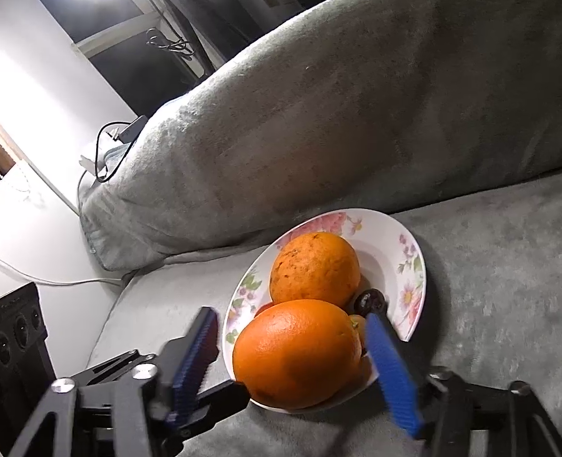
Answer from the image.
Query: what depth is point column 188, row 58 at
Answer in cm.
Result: about 34.4 centimeters
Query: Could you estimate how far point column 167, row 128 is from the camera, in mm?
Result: about 279 millimeters
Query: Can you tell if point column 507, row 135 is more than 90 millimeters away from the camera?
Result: yes
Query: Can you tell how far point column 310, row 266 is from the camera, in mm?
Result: about 197 millimeters
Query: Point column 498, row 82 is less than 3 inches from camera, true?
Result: no
